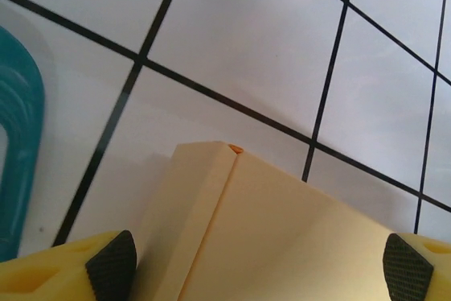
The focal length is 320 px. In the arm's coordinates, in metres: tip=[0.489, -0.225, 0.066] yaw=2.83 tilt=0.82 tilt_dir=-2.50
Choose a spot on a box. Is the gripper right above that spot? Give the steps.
Box: at (239, 242)
Where the gripper would land: (255, 245)
Gap right in the image ≈ -0.006 m
Gap up in the image ≈ 0.001 m
Image right, in the arm's axes = (cos(yaw), sin(yaw)) = (cos(2.83), sin(2.83)) = (-0.952, 0.307)
Image up, in the arm's axes = (-sin(yaw), cos(yaw)) = (-0.307, -0.952)
Move = gap right × image right + gap up × image up = -0.006 × (-0.952, 0.307) + 0.001 × (-0.307, -0.952) = (0.005, -0.003) m
Target = tip + move = (0.489, -0.225) + (0.005, -0.003) = (0.494, -0.228) m
Length of the move = √(0.005² + (-0.003)²) = 0.006 m
Lined up (within 0.02 m)? 0.006 < 0.02, so yes
